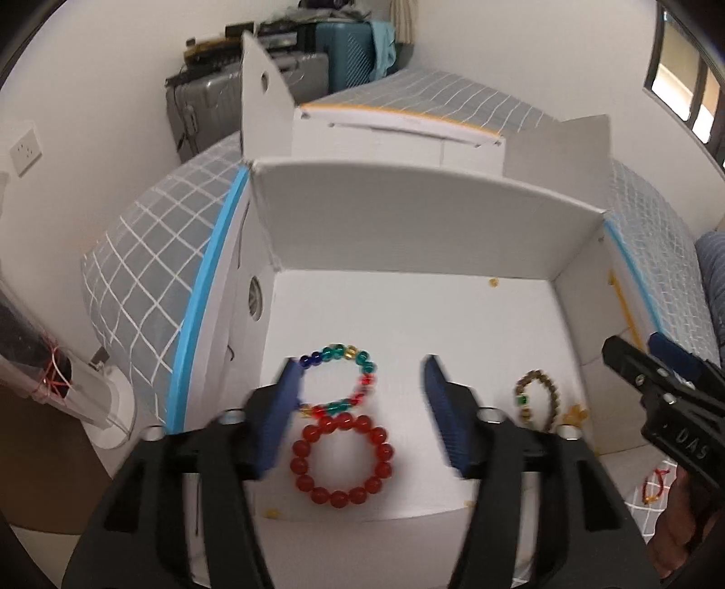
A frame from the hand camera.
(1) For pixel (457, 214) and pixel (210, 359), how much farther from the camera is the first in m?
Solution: Around 0.094 m deeper.
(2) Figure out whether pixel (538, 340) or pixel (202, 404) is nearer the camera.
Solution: Pixel (202, 404) is closer.
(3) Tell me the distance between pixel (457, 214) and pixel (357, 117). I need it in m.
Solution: Best guess: 0.254 m.
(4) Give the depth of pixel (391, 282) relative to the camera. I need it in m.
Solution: It's roughly 0.267 m from the lens.
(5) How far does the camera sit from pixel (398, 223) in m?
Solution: Depth: 0.218 m.
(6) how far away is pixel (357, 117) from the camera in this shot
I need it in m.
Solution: Maybe 0.346 m.
